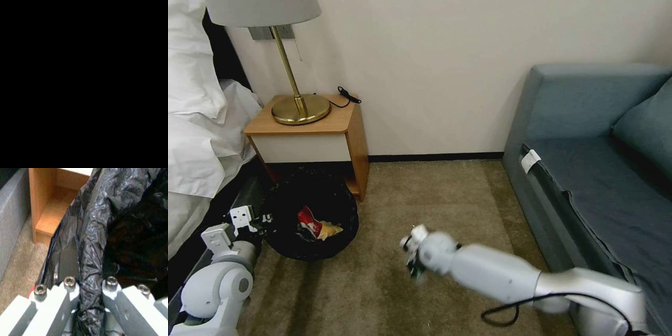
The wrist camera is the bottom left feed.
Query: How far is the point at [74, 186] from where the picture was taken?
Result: About 82.3 centimeters.
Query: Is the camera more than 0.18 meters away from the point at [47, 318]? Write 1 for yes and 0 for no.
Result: 0
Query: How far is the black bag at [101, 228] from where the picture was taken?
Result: About 11.4 centimeters.
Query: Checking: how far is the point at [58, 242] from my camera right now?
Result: About 14.4 centimeters.
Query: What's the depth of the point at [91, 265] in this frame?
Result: About 10.3 centimeters.
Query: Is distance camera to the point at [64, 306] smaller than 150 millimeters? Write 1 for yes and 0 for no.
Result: 1
